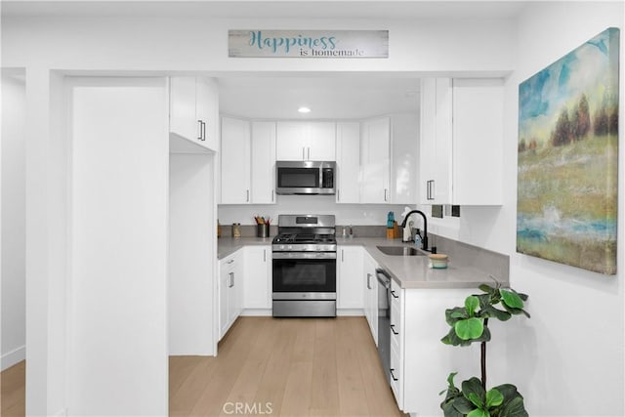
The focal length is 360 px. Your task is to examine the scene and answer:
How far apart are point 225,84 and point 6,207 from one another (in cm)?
209

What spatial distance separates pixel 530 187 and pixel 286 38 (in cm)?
152

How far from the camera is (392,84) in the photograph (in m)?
3.08

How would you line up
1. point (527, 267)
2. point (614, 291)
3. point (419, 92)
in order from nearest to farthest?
1. point (614, 291)
2. point (527, 267)
3. point (419, 92)

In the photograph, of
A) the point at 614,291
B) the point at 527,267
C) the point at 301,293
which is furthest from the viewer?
the point at 301,293

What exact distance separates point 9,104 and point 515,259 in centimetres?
397

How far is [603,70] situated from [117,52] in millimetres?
2323

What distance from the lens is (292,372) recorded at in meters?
2.83

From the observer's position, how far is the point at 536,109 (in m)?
1.74

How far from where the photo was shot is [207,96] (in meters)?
2.94

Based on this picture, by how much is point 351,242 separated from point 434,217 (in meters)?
1.03

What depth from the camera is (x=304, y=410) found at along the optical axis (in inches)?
91.4

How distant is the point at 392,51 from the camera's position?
200cm

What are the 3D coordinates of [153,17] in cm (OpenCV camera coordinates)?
(-89, -108, 200)

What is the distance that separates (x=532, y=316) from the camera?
6.12 ft

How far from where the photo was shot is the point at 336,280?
4098 millimetres

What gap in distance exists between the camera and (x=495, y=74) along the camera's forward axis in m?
2.07

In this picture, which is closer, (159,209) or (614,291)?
(614,291)

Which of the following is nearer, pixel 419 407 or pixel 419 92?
pixel 419 407

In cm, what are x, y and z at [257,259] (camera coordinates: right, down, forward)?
(-64, 58, 410)

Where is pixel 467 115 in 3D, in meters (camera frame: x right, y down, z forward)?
(0.94, -0.56, 2.16)

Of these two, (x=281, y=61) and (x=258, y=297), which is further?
(x=258, y=297)

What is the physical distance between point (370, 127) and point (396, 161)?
21.4 inches
